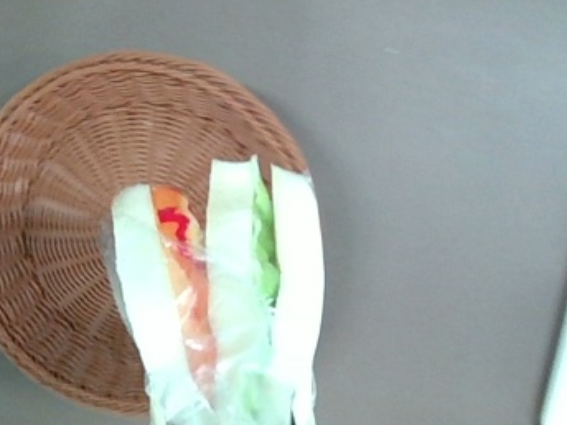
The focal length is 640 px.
**Question:** Please tell me the depth of the point at (182, 175) as seen from the camera.
**Answer:** about 536 millimeters

**Question:** Tell me which of the empty basket at (56, 234) and the sandwich at (221, 317) sits nearer to the lens.
**Answer:** the sandwich

**Question:** What distance is the point at (562, 175) from the camera at?
**Answer:** about 538 millimeters

**Question:** Give the depth of the point at (223, 163) relative to the camera.
**Answer:** about 178 millimeters

**Question:** Who's closer to the camera, the point at (276, 389) or the point at (363, 228)?
**Answer:** the point at (276, 389)

**Question:** Does the camera see the point at (220, 346) at a greater distance than the point at (361, 43)?
**Answer:** no

